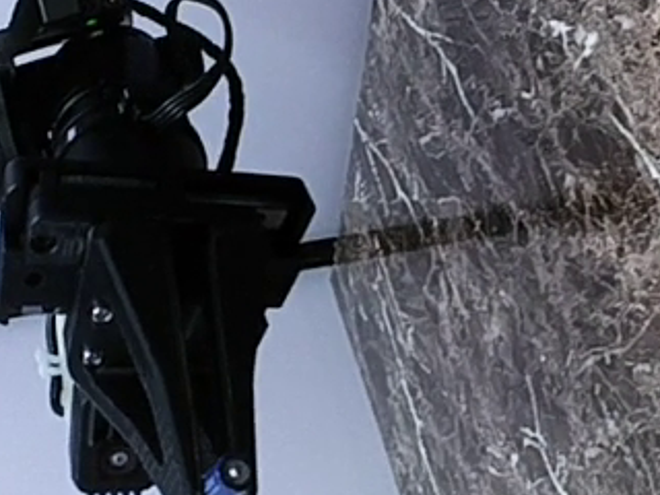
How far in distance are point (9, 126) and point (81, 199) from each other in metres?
0.081

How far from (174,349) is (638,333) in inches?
9.84

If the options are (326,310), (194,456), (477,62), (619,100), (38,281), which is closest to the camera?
(194,456)

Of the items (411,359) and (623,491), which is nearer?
(623,491)

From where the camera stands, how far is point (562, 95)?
0.364 metres

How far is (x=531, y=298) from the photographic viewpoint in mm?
434

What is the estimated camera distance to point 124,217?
0.189 metres

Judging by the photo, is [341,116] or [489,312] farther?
[341,116]

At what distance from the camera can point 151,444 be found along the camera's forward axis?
186mm

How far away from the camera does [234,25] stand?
27.15 inches

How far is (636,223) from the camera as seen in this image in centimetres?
32.1

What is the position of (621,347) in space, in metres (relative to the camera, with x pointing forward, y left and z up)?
(0.346, -0.152, -0.052)

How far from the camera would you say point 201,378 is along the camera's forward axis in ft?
0.615

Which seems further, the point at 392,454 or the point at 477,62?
the point at 392,454

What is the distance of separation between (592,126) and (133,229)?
25.0cm

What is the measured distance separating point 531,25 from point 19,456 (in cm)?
76.2

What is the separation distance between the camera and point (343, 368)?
0.923 metres

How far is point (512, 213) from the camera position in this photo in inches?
17.49

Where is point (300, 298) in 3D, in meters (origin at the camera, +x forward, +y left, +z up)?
(0.981, 0.041, -0.070)

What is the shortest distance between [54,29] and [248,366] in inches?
6.00

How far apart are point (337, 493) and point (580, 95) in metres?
0.613

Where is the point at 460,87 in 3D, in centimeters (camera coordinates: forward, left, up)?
(48.0, -9.2, 11.1)

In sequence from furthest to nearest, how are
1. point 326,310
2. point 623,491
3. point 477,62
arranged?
point 326,310
point 477,62
point 623,491
